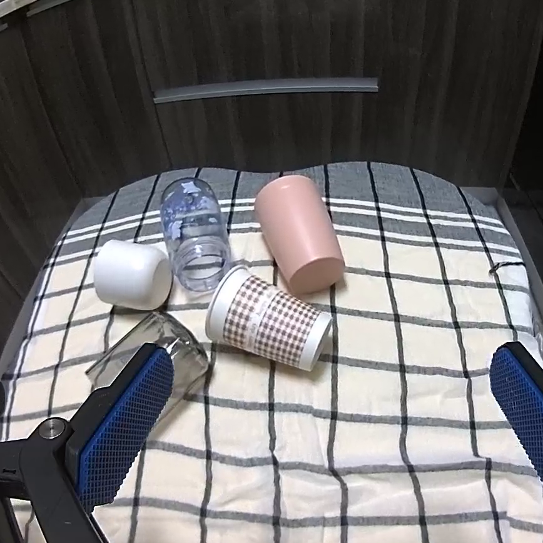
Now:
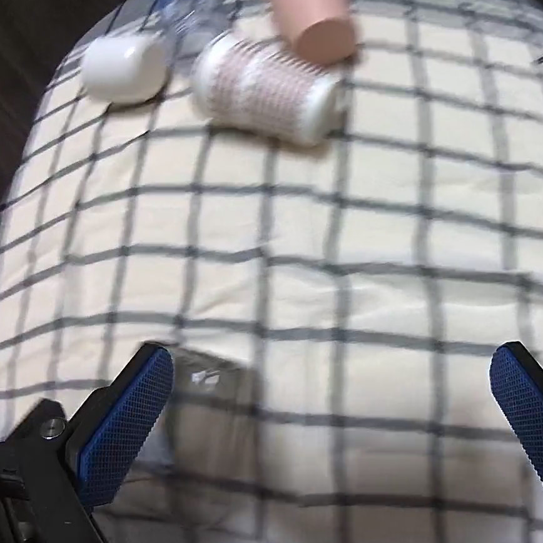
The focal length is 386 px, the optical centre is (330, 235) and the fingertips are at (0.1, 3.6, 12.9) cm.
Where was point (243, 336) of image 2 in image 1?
[262, 526]
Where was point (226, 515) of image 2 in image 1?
out of view
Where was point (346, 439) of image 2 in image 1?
out of view
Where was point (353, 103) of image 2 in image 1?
[341, 328]
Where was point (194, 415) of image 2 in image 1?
out of view
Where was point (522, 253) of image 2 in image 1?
[485, 441]
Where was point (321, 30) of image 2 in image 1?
[315, 267]
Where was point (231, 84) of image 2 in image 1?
[243, 321]
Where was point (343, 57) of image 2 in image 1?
[330, 285]
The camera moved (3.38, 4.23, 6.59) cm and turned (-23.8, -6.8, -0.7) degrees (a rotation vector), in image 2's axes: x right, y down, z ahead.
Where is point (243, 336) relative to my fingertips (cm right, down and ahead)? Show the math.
In image 1: (262, 526)
Lens distortion: too large to triangulate
Depth ≈ 23.3 cm
Right of the camera ≈ -5.5 cm
Down from the camera ≈ 6.4 cm
From the fingertips = (right, down, depth) − fingertips = (-5.5, 6.4, 23.3) − (0.1, 3.6, 12.9) = (-5.6, 2.8, 10.4) cm
Would closing now pinch that exact spot? no
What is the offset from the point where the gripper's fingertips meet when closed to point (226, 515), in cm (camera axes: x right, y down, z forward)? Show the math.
In image 1: out of view, so can't triangulate
Depth ≈ 19.1 cm
Right of the camera ≈ -6.6 cm
Down from the camera ≈ 17.8 cm
From the fingertips = (right, down, depth) − fingertips = (-6.6, 17.8, 19.1) − (0.1, 3.6, 12.9) = (-6.7, 14.2, 6.2) cm
Would closing now pinch that exact spot? no
